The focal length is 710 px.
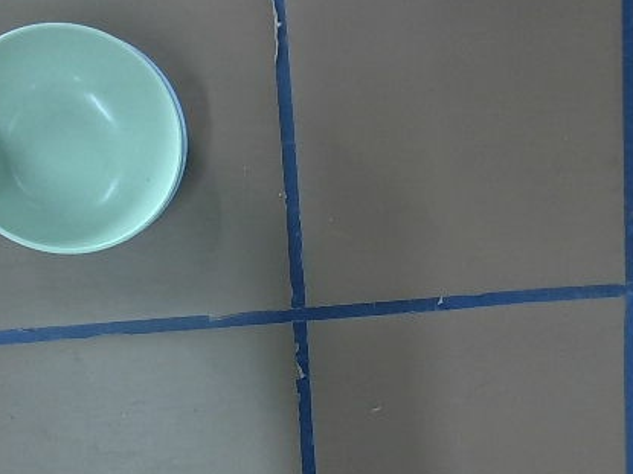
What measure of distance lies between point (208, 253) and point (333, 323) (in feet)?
0.33

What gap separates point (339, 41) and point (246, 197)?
0.12 meters

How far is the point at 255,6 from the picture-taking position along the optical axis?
1.611ft

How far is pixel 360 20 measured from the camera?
0.50 m

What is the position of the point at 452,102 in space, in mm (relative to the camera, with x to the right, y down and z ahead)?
(93, -92, 508)

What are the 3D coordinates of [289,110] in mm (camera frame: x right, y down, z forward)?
(-19, -87, 496)

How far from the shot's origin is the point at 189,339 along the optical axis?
491 mm

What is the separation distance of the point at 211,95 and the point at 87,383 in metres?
0.22

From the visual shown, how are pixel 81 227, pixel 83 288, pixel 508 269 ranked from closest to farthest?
pixel 81 227, pixel 83 288, pixel 508 269

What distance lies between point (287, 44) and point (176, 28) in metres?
0.08

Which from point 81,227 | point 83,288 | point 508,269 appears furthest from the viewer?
point 508,269

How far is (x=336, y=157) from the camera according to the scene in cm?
50.0

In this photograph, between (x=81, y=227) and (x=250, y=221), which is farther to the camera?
(x=250, y=221)

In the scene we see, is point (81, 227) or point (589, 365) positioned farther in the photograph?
point (589, 365)

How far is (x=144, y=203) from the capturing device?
452 mm

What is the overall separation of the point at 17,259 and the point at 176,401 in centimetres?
14.9

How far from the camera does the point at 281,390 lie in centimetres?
50.0

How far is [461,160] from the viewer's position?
1.672 ft

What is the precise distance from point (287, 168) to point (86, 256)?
0.15m

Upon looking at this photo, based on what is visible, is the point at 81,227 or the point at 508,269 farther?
the point at 508,269

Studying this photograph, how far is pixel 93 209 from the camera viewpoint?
46.9cm

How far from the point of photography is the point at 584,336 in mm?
523

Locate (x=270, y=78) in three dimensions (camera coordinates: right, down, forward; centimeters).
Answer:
(-3.2, -10.8, 49.4)
